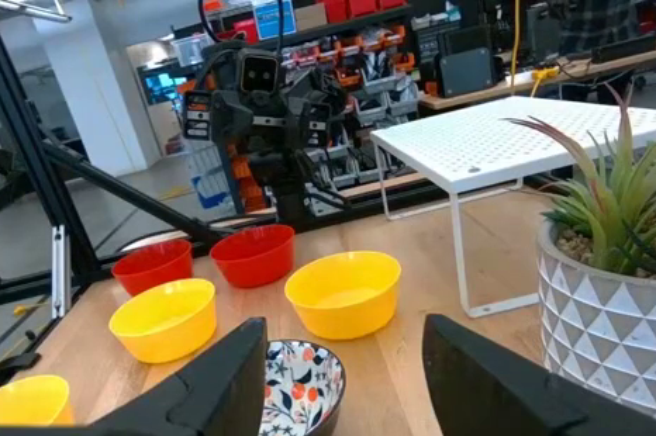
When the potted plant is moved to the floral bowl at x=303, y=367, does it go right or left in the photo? Left.
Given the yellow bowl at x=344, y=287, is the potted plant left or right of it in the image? Right.
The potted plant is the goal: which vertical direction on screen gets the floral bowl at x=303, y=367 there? Up.
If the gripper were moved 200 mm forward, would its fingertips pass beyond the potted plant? Yep.
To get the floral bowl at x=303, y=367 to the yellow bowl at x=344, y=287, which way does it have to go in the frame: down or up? Up.
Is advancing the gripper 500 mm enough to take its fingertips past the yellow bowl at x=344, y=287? Yep.
